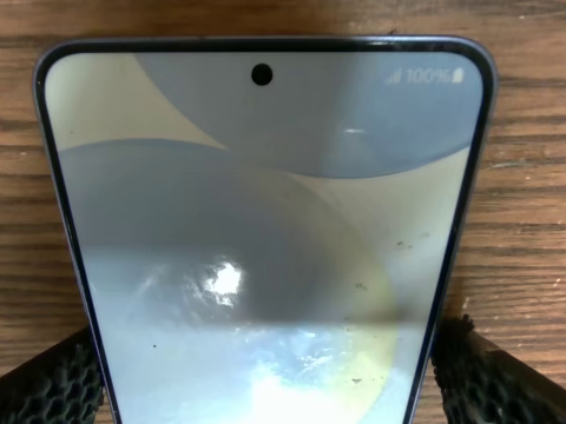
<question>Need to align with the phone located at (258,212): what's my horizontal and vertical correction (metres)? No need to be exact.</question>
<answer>0.00 to the right; 0.04 up</answer>
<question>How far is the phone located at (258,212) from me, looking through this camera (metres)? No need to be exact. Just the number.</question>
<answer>0.07</answer>
